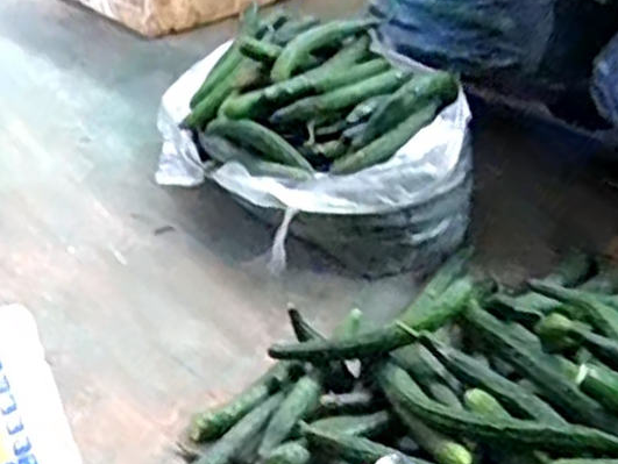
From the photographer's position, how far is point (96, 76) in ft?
6.586

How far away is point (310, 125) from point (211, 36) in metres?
0.854

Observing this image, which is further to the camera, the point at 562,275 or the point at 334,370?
the point at 562,275

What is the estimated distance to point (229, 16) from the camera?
2213 mm

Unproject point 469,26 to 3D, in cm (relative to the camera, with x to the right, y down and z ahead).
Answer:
(31.6, -40.6, 180.4)

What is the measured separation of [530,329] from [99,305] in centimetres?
61.5

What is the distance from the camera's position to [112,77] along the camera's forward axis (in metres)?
2.027

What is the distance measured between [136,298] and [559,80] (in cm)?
102.8

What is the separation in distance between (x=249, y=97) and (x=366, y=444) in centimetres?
64.5

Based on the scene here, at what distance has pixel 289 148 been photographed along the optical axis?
1442 millimetres

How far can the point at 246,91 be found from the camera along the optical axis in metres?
1.430

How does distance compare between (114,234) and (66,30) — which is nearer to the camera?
(114,234)

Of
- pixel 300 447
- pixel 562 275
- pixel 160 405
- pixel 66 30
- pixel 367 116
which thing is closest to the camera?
pixel 300 447

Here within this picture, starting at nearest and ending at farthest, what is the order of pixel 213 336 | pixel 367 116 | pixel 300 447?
pixel 300 447
pixel 213 336
pixel 367 116

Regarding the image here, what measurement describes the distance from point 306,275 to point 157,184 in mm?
365

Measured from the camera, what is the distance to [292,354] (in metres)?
1.195

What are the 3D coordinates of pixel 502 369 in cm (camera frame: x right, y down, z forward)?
(24.1, 17.2, 113.0)

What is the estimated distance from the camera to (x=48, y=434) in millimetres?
678

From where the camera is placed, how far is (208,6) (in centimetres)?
217.7

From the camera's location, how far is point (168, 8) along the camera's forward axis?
2115 mm

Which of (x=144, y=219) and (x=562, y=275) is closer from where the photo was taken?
(x=144, y=219)

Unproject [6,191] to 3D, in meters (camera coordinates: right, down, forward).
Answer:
(-0.522, -0.071, 1.528)

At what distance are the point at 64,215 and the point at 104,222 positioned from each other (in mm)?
68
